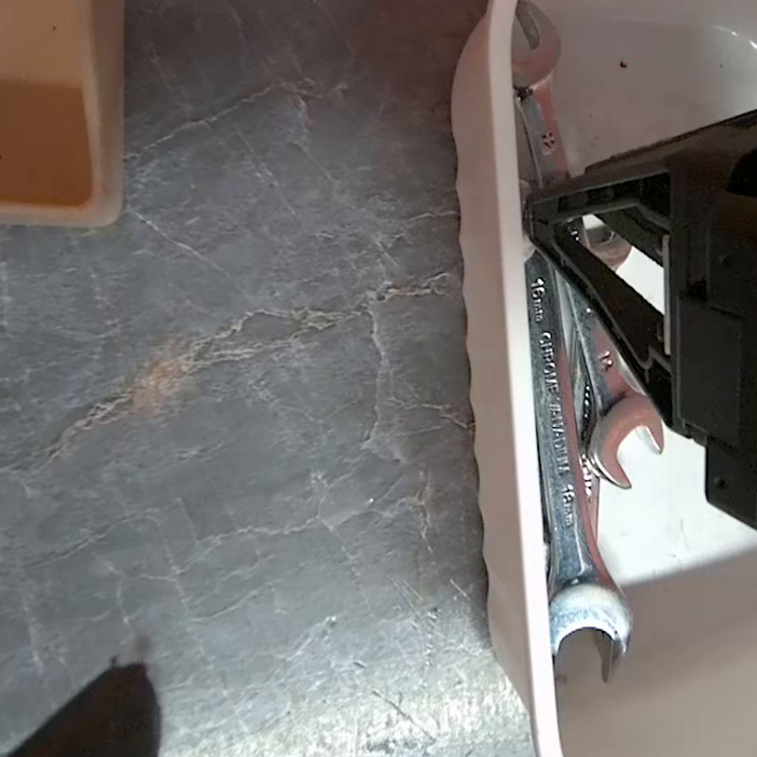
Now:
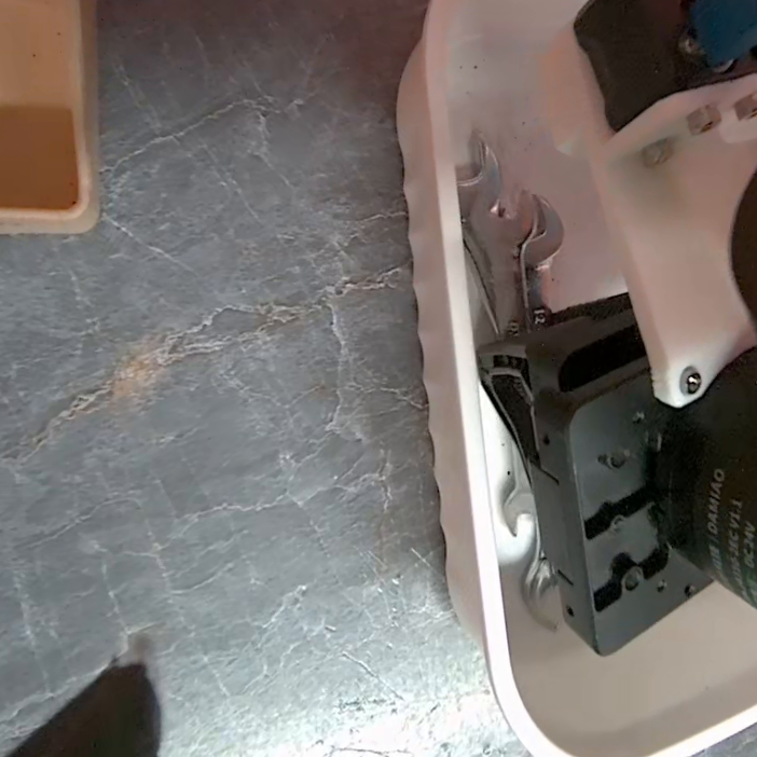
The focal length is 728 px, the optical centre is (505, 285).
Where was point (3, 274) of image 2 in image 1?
[17, 269]
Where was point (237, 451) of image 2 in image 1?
[265, 468]
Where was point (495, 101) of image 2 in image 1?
[559, 90]
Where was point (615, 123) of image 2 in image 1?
moved
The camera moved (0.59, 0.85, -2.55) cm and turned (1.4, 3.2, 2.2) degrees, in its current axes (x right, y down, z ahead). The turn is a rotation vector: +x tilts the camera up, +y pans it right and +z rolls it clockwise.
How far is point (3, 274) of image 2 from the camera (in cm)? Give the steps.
Match in image 1: (17, 269)
Lens distortion: small
Without the rotation = (17, 269) rotated by (-1.4, -3.2, -2.2) degrees = (-44, 307)
Disparity in x = -44 - 3 = -47 px
Pixels from centre = -44 - 505 = -549 px
Depth = (focal length * move right - pixels from centre * move ahead) / disparity = (728 * 0.59 - (-549) * (-2.55)) / (-47) = (429.52 - 1399.95) / (-47) = -970.43 / (-47) = 20.6 cm
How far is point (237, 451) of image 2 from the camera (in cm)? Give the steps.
Match in image 1: (265, 468)
Lens distortion: small, but non-square pixels can throw off triangulation
Estimated depth ~ 23.3 cm
